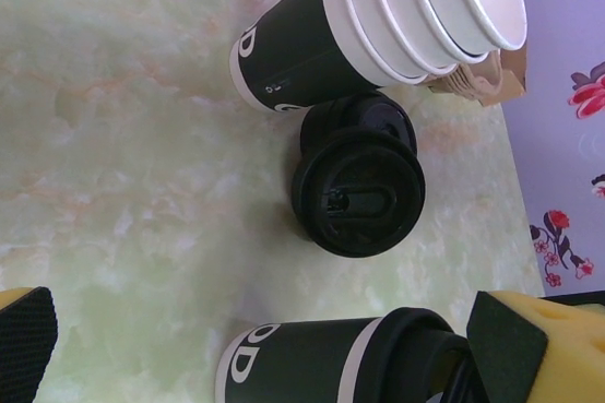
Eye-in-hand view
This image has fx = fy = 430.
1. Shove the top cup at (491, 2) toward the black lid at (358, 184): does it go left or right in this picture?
Left
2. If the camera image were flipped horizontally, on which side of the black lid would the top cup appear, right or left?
Left
